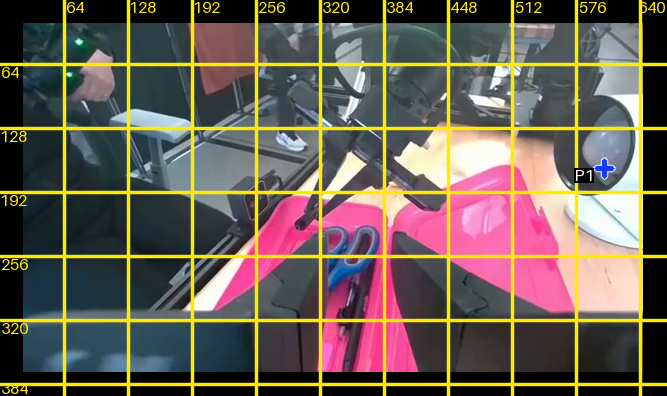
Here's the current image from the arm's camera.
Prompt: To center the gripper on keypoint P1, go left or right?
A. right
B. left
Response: A

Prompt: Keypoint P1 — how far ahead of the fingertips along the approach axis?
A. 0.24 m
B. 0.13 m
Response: A

